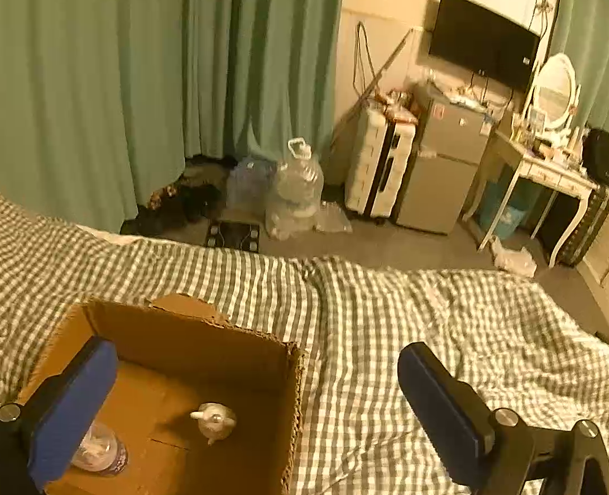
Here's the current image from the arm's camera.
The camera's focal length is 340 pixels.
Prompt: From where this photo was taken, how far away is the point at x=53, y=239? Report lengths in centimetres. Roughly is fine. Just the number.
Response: 57

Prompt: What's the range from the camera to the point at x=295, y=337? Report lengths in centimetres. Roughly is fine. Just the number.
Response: 52

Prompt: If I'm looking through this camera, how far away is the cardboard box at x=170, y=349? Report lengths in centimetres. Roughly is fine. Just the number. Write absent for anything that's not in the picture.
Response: 39

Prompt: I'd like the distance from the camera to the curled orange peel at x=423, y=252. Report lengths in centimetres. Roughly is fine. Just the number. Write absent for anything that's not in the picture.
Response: absent

